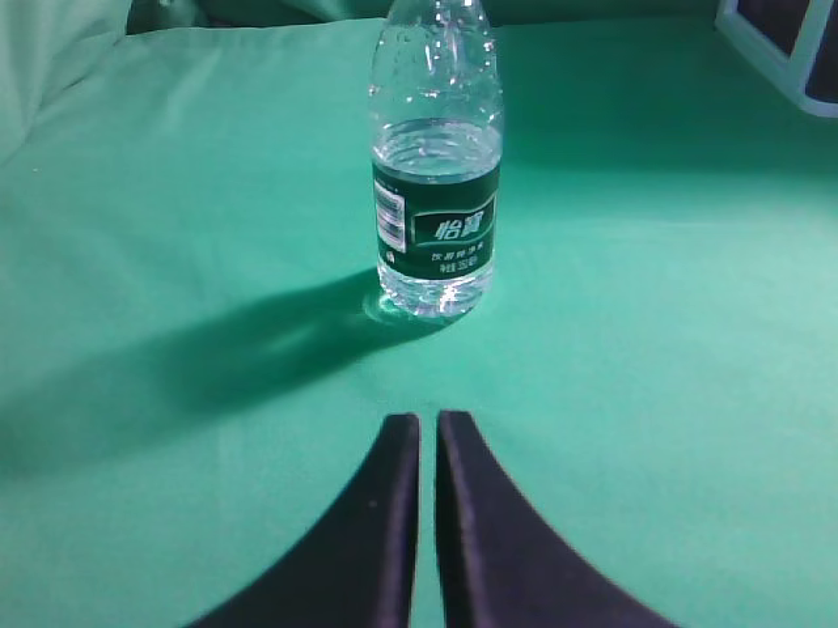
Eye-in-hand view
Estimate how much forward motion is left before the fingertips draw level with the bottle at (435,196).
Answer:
approx. 172 mm
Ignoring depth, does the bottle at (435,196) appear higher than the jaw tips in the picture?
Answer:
yes
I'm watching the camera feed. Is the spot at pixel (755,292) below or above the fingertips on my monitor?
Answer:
above
